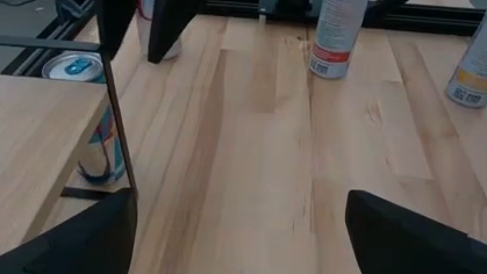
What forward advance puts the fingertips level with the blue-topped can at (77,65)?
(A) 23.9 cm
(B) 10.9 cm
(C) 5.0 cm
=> A
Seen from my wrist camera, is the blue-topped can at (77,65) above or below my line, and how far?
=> 0.9 cm up
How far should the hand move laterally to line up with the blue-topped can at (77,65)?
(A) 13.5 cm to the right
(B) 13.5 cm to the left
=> B
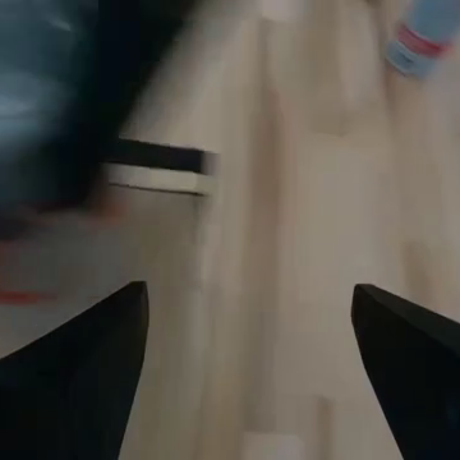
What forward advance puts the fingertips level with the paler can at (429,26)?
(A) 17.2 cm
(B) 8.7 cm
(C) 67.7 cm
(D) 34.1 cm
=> D
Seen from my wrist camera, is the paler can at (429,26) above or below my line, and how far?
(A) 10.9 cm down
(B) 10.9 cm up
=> B
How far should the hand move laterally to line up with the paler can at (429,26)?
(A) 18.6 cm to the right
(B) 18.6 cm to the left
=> A
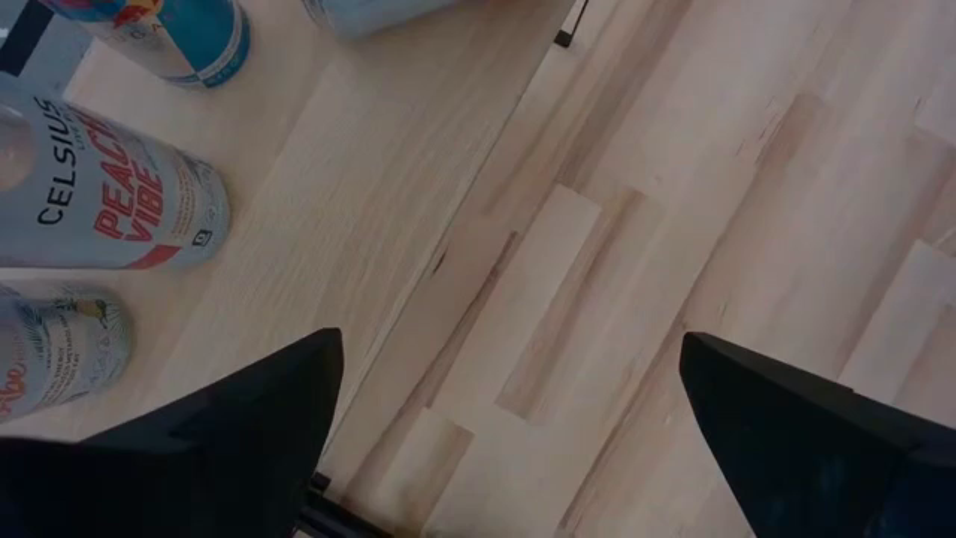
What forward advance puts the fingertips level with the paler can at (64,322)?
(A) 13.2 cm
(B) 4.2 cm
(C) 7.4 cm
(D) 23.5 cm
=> C
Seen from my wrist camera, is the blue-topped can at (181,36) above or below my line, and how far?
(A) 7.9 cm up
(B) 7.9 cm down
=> A
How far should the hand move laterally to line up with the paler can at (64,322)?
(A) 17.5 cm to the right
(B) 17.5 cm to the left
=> B
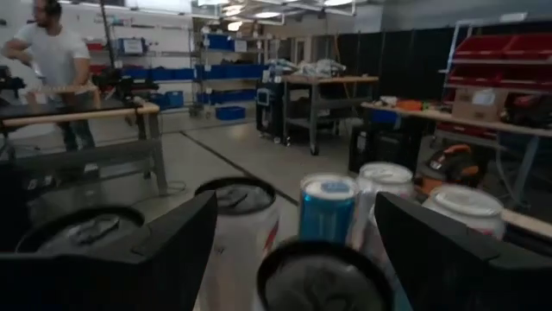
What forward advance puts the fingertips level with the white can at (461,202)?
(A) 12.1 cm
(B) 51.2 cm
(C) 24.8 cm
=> A
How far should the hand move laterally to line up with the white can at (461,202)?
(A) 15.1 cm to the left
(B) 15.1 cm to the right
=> B
